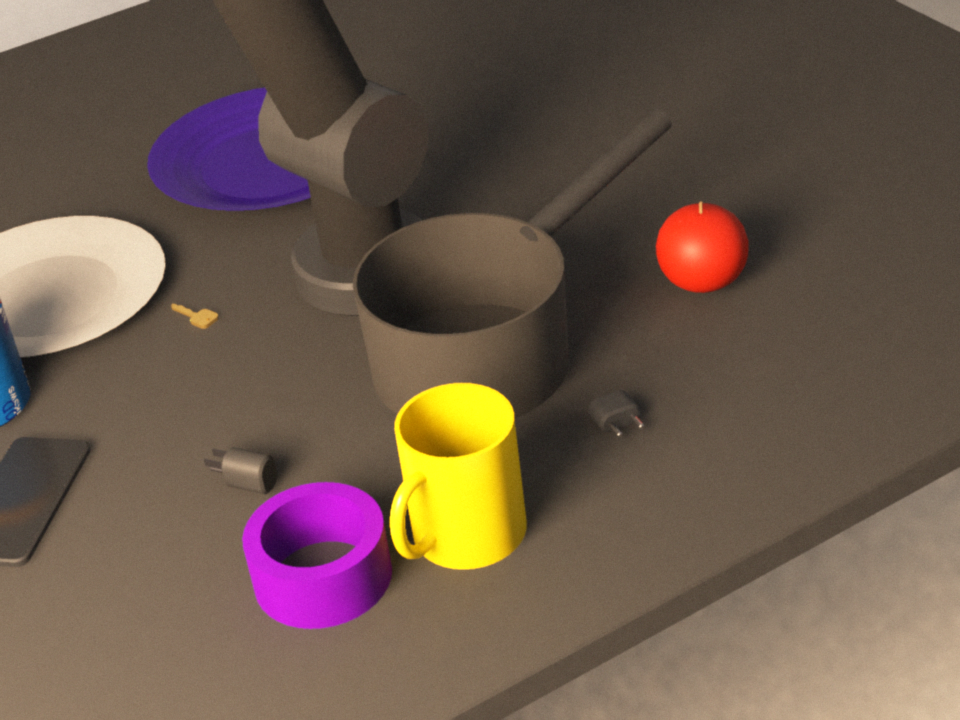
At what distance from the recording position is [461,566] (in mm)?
1286

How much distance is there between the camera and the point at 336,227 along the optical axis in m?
1.522

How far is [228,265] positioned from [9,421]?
26.1 centimetres

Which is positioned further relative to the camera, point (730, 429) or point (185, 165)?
point (185, 165)

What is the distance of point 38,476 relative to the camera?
140.7cm

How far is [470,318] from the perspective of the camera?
1521mm

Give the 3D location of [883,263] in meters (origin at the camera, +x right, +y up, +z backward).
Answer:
(0.348, 0.083, -1.529)

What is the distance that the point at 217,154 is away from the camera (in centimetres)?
178.4

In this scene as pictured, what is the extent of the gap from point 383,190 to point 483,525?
1.160ft

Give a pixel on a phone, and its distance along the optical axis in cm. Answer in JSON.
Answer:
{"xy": [34, 491], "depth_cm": 139.3}

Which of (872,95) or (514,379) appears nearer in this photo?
(514,379)

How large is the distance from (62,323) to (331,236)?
10.17 inches

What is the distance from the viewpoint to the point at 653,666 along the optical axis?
80.97 inches

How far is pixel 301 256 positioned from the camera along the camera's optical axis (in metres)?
1.567

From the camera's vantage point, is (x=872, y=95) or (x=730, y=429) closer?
(x=730, y=429)

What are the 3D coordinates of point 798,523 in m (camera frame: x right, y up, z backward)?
(0.231, -0.119, -1.288)

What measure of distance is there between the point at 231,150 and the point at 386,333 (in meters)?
0.486

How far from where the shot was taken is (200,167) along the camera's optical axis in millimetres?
1766
